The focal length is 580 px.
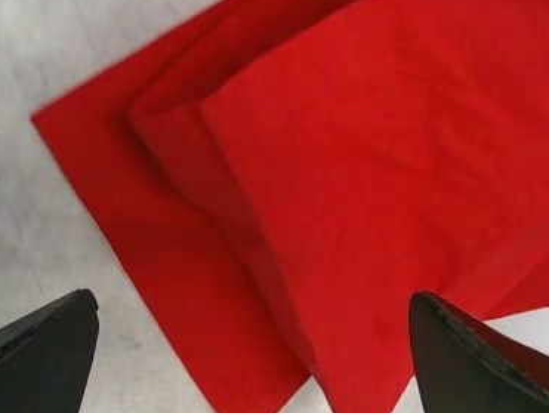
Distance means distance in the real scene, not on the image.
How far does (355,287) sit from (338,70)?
9.1cm

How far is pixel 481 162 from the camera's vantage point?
24.2 cm

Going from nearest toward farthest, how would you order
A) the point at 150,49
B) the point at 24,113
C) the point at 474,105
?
the point at 24,113 → the point at 150,49 → the point at 474,105

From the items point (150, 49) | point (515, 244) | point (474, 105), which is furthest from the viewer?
point (515, 244)

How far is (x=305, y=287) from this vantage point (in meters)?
0.23

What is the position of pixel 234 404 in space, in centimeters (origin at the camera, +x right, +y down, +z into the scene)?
(-2.0, 9.8, 28.5)

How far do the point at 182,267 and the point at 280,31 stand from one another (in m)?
0.10

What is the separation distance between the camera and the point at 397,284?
259 millimetres

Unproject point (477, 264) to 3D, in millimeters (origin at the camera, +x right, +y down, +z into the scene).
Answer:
(94, 27, 269)

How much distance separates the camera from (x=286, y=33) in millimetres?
246

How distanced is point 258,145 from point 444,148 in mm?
82

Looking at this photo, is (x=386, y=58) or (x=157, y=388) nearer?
(x=386, y=58)

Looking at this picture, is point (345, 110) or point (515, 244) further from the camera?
point (515, 244)

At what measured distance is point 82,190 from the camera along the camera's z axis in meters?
0.20

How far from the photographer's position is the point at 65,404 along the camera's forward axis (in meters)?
0.12

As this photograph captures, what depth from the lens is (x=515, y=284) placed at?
0.30 meters

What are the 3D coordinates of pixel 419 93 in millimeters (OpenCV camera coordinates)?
(56, -43, 226)

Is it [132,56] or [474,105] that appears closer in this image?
[132,56]

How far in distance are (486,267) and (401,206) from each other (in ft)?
0.20

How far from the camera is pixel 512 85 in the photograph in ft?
0.76

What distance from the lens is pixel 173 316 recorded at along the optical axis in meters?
0.25

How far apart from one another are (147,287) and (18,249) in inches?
2.17
